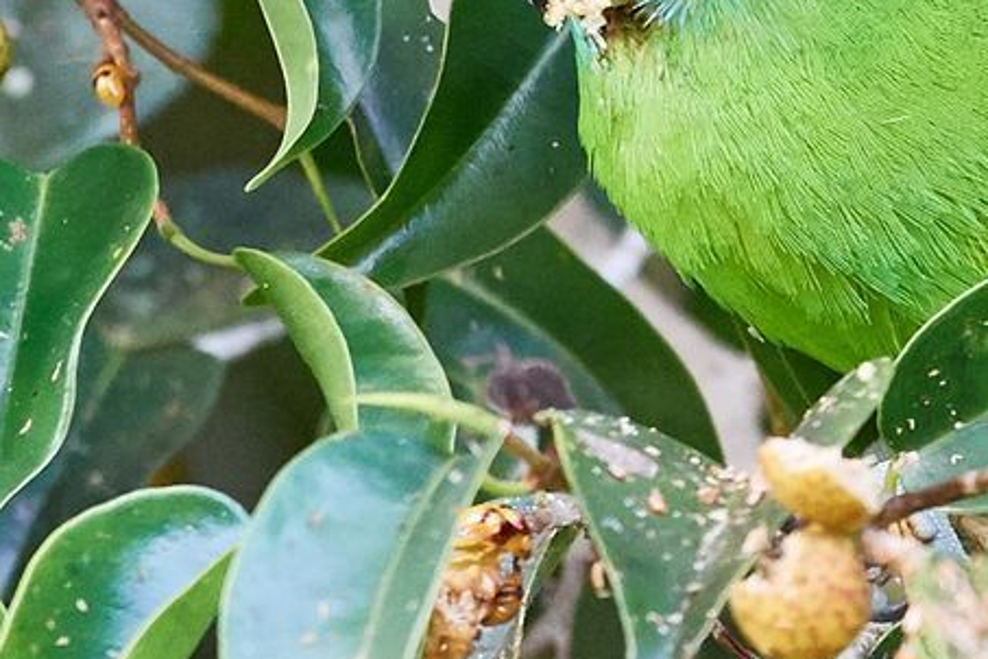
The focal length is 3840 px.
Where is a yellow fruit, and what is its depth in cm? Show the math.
Position in the image: (803, 601)
Opposite edges: (755, 649), (853, 544)
Size in the image = sqrt((853 - 755)**2 + (649 - 544)**2) = 144 px
Real size ~ 1.4 cm
Distance from the camera = focal length * real size / size in the image = 3840 * 1.4 / 144 = 37.3 cm
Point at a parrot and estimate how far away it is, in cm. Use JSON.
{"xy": [904, 18], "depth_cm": 50.5}
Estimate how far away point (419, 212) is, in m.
0.469
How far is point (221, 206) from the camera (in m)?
0.540
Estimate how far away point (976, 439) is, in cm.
41.1
